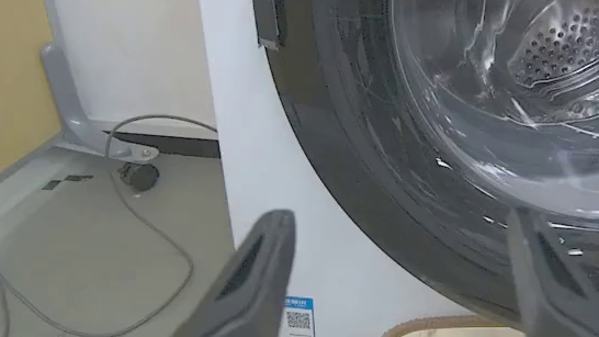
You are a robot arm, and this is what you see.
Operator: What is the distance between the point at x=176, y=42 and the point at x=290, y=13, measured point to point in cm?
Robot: about 74.2 centimetres
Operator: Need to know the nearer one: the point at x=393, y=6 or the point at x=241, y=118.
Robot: the point at x=393, y=6
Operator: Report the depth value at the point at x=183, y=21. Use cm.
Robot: about 109.5 centimetres
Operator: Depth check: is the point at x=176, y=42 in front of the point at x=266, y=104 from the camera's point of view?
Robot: nope
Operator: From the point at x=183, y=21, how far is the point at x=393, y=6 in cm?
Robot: about 73.3 centimetres
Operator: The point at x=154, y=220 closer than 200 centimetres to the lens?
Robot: yep
